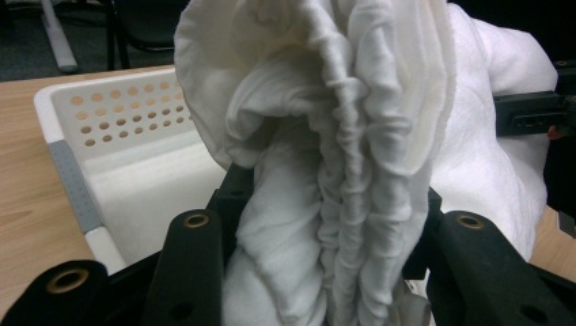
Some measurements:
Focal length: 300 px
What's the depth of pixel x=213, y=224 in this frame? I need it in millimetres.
69 mm.

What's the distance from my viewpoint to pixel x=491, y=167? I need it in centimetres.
11.4 cm.

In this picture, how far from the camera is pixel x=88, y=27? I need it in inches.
61.6 in.

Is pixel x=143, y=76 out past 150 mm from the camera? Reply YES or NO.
YES.

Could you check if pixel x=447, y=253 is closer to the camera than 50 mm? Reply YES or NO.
NO.

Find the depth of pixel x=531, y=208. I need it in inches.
6.3 in.

